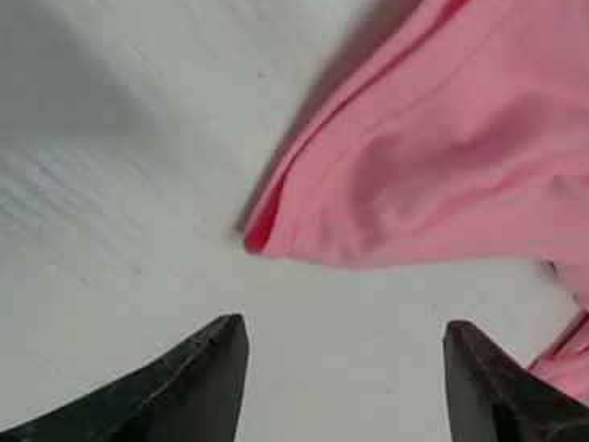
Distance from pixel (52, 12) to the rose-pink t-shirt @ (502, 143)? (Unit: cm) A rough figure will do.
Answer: 14 cm
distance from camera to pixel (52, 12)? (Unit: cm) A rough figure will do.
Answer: 14 cm
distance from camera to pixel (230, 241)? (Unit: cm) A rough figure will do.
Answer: 21 cm
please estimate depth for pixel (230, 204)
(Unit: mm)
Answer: 200 mm
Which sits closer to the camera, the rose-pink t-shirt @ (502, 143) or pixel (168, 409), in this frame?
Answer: Pixel (168, 409)
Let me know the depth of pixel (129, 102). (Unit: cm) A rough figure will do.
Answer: 17 cm
